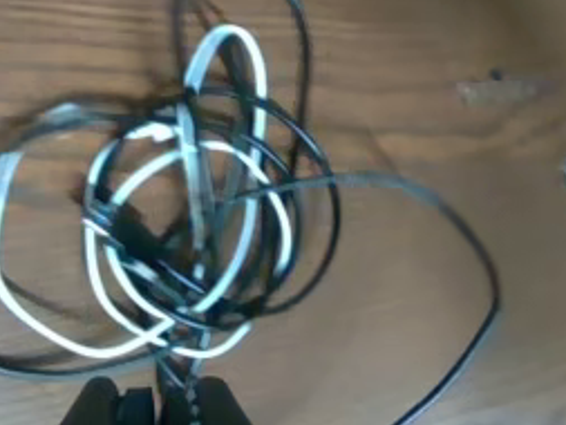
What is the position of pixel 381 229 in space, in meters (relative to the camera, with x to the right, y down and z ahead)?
(0.056, 0.009, 0.447)

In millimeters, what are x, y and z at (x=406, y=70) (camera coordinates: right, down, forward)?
(74, -88, 461)

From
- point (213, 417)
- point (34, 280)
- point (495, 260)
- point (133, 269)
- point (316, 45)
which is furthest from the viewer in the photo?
point (495, 260)

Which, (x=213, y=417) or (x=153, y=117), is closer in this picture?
(x=213, y=417)

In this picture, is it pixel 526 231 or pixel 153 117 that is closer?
pixel 153 117

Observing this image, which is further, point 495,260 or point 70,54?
point 495,260

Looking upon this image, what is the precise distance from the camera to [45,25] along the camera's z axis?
1.018 ft

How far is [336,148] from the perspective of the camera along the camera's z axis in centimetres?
42.4

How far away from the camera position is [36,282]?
31.0 centimetres

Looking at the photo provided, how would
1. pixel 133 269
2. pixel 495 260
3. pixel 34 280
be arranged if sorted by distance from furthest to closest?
pixel 495 260 > pixel 133 269 > pixel 34 280

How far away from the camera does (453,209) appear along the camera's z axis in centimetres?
48.9

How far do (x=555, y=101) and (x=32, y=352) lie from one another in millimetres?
421

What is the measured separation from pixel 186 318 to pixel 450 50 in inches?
10.26

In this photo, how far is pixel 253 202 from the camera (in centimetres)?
38.1

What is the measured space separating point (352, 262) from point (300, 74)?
0.366ft

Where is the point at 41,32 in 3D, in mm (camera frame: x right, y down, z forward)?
(-108, -81, 309)

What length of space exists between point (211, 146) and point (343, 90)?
3.98 inches

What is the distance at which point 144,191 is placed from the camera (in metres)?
0.344

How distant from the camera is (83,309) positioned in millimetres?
324

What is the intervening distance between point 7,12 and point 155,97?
8.2cm

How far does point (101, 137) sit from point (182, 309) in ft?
0.296

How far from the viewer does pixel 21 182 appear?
304 mm

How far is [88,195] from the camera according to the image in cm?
32.3
